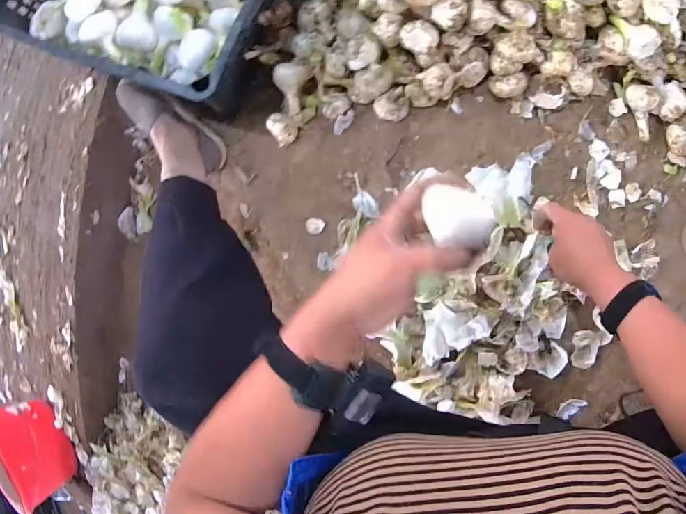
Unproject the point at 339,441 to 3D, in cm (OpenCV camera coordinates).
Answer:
(-1.0, 16.3, 35.7)

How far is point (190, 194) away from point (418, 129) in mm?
345

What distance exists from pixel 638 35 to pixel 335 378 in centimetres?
50.2

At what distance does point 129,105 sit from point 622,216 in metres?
0.816

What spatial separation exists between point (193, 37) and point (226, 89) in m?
0.185

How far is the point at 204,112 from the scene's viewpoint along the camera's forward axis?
0.680 meters

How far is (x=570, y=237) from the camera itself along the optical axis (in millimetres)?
377

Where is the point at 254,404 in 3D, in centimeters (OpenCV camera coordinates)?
(-7.1, 11.1, 30.9)

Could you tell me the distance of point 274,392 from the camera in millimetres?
307

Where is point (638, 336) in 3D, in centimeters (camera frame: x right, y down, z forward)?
(24.7, 7.6, 29.9)

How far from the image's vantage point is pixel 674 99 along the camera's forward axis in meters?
0.426

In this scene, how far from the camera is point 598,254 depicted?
35.1cm

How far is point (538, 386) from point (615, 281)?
31.8cm

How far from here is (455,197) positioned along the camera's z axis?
0.970 feet

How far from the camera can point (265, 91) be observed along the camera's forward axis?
2.124ft

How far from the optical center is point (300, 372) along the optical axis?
304 millimetres

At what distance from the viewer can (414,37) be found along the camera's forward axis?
464 millimetres
